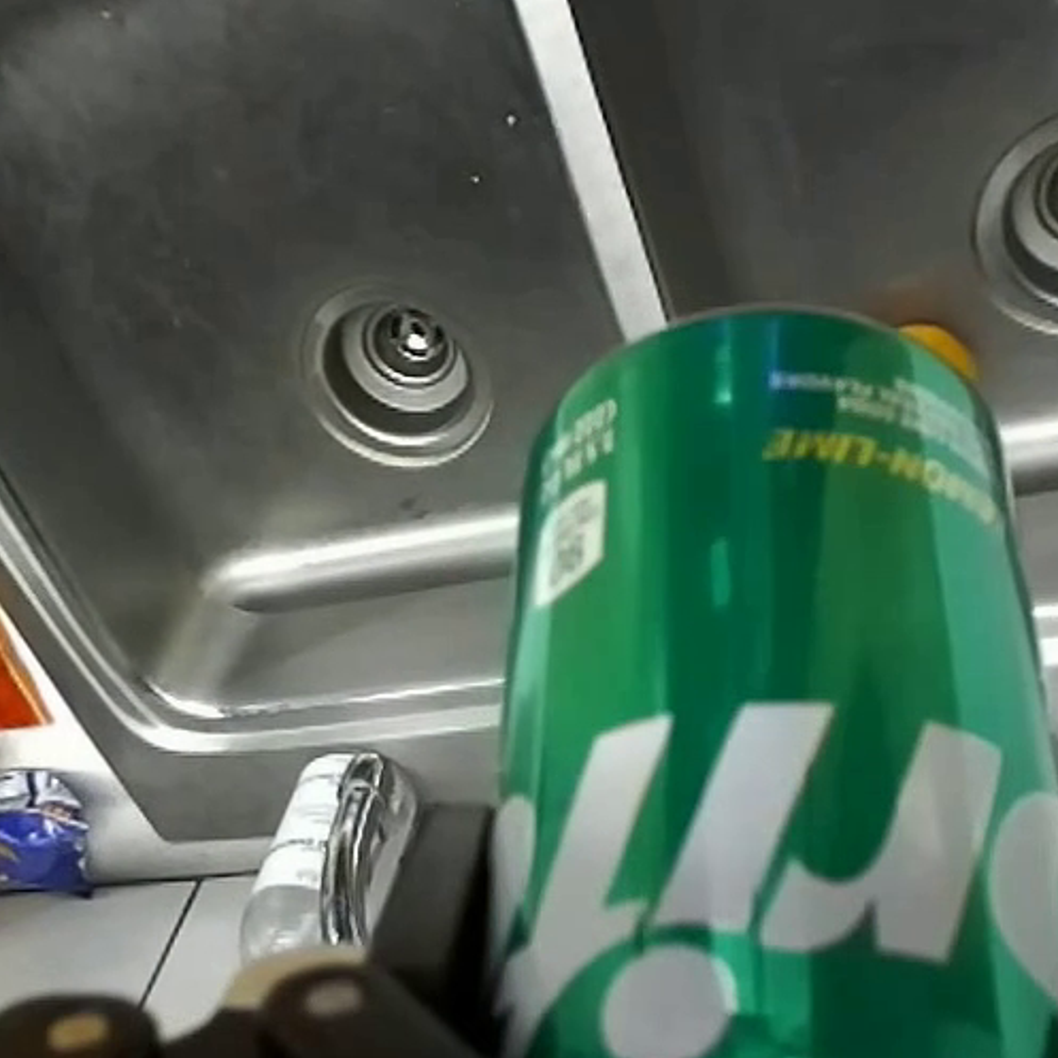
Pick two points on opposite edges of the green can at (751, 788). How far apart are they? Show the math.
Physical span ≈ 5.1 cm
Edges: (494, 837), (1049, 733)
Span in the image = √((1049 − 494)² + (837 − 733)²) = 565 px
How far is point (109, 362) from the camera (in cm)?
91.4
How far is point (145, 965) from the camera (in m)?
1.005
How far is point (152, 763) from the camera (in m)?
0.961
